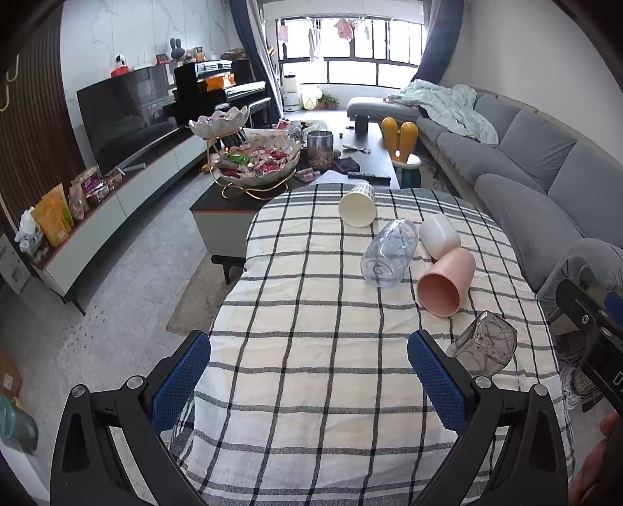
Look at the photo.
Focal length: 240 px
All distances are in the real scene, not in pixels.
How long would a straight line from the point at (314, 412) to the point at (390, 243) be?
249 mm
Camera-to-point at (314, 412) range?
Looks like 236 mm.
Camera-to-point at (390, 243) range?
Roughly 335 mm.
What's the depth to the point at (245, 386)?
Looks like 259 mm.
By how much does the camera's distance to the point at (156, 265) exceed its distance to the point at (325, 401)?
Depth difference is 883 mm.
